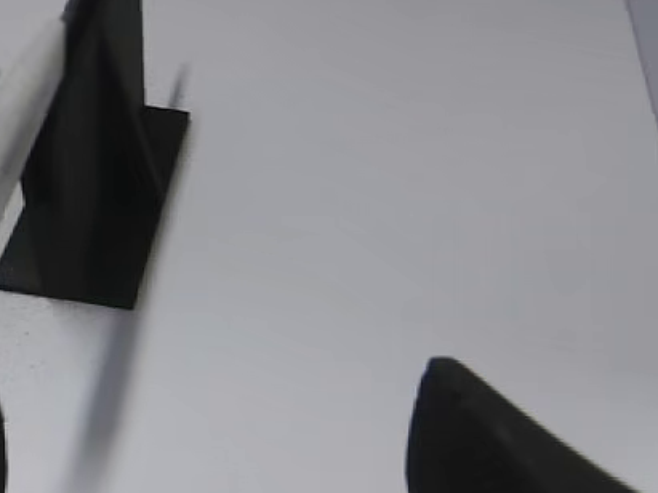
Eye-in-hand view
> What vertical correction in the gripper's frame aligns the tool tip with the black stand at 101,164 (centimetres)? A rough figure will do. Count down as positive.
5
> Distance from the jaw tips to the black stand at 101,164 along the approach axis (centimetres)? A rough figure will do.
30
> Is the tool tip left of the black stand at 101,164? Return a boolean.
False
